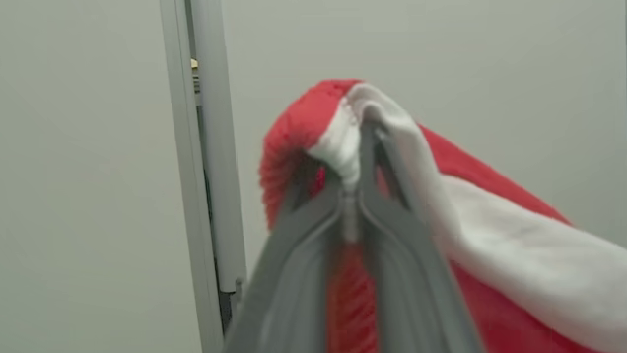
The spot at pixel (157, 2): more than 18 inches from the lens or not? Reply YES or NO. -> YES
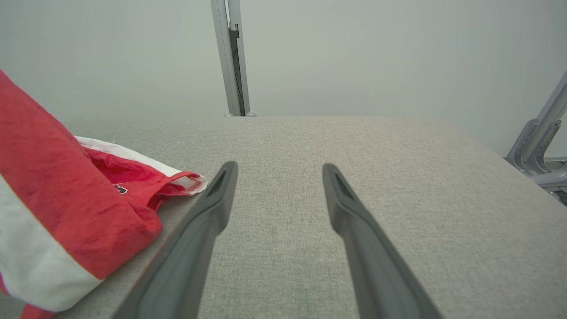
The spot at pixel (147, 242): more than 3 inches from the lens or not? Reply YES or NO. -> YES
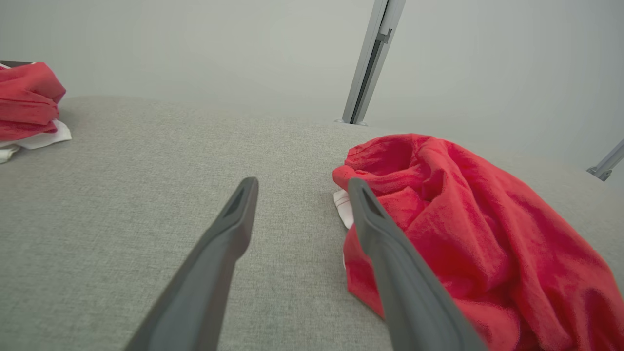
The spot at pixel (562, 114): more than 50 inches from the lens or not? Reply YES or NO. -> NO
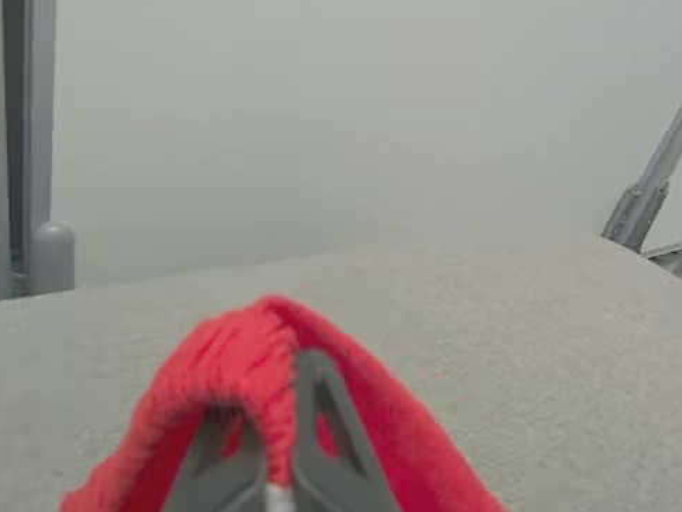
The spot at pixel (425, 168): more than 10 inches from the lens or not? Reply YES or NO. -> YES
